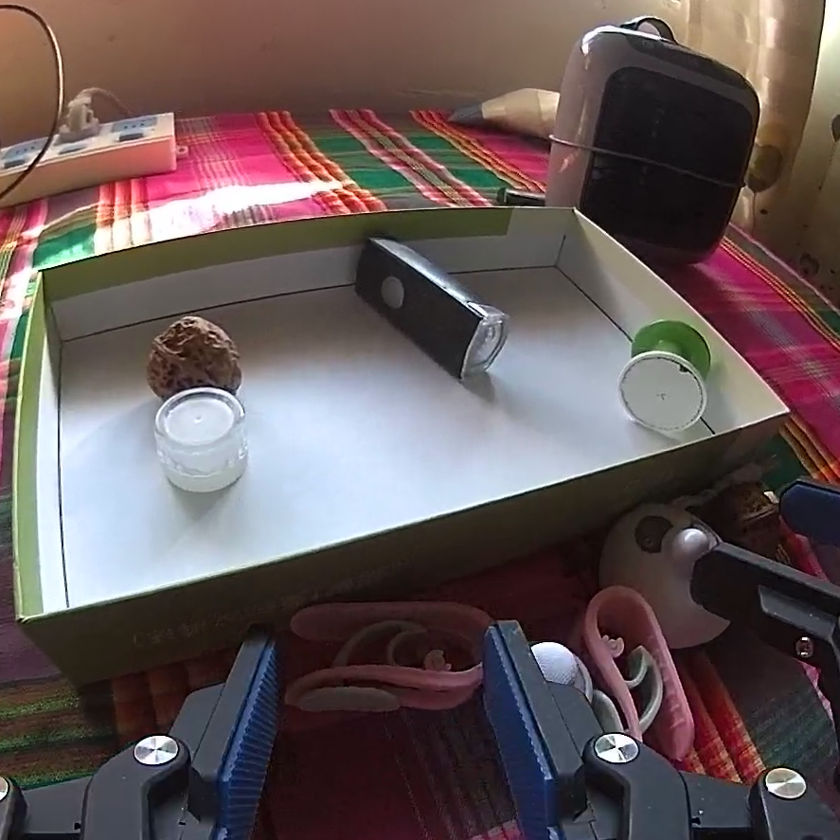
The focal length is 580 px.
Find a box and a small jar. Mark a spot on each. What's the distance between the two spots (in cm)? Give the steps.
Box: at (394, 475), depth ~ 17.8 cm
Small jar: at (200, 424), depth ~ 15.9 cm
Gap across the image ~ 5.7 cm
Depth gap = 17.8 - 15.9 = 1.9 cm
Straight-line distance = sqrt(gap across the image**2 + depth gap**2) = sqrt(5.7**2 + 1.9**2) = 6.0 cm
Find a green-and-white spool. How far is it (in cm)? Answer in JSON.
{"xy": [663, 386], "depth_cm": 18.9}
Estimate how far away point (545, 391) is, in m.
0.211
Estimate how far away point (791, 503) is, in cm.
15.5
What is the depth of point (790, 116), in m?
0.343
